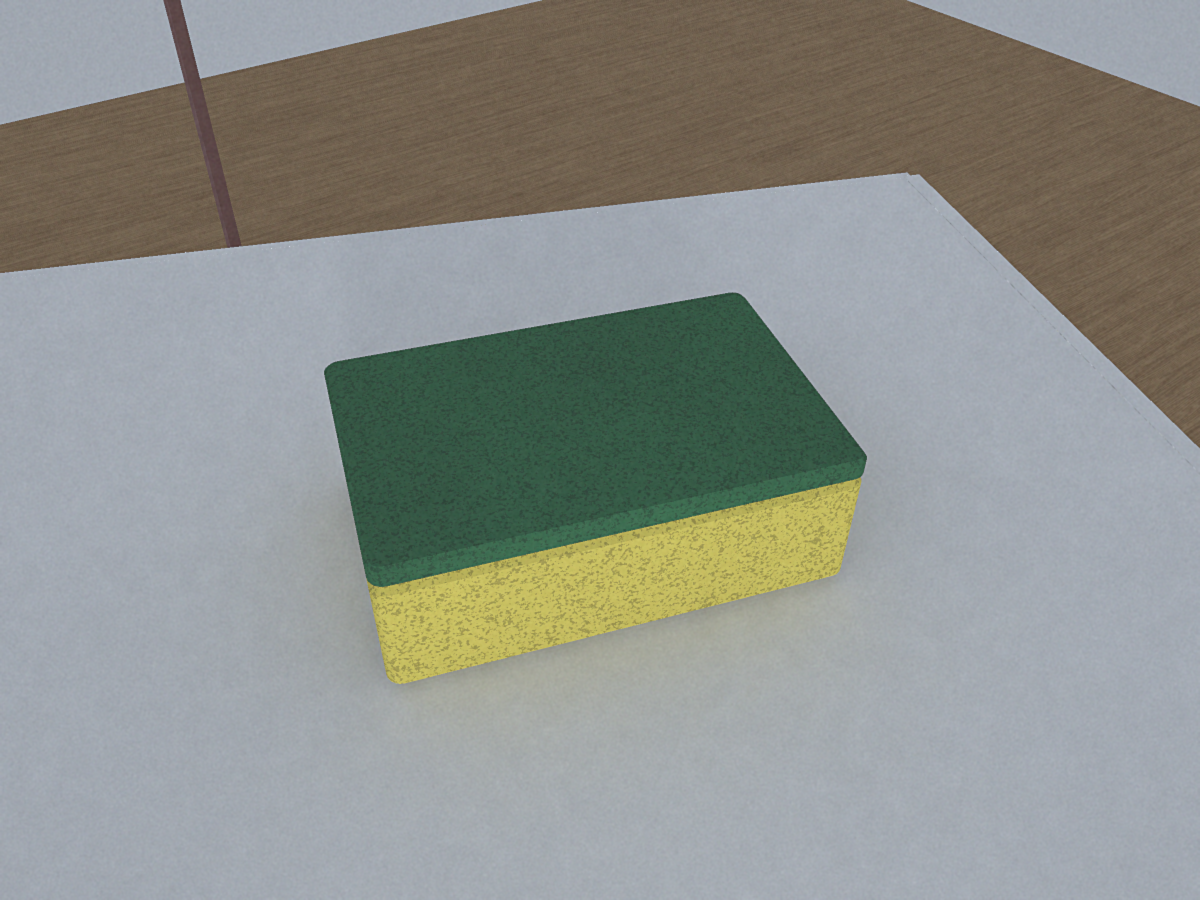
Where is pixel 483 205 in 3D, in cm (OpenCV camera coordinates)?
(-40.9, -85.9, 364.9)

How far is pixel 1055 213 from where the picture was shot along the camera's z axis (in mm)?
3646

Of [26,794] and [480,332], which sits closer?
[26,794]

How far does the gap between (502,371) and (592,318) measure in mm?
32

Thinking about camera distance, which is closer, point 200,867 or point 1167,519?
point 200,867

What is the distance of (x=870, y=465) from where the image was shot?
0.954ft

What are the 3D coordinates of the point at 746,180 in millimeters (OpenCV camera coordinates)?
(537, -988, 3810)

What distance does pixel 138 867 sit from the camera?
0.202 m

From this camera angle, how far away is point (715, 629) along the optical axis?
24.7 centimetres

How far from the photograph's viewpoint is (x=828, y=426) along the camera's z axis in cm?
24.2

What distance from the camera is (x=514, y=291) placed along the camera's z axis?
0.356 metres

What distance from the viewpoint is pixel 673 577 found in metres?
0.238

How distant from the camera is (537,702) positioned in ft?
0.758

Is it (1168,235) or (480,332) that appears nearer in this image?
(480,332)

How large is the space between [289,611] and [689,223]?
0.715 feet

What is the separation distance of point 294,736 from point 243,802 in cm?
1.7

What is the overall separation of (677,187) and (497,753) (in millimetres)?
3698
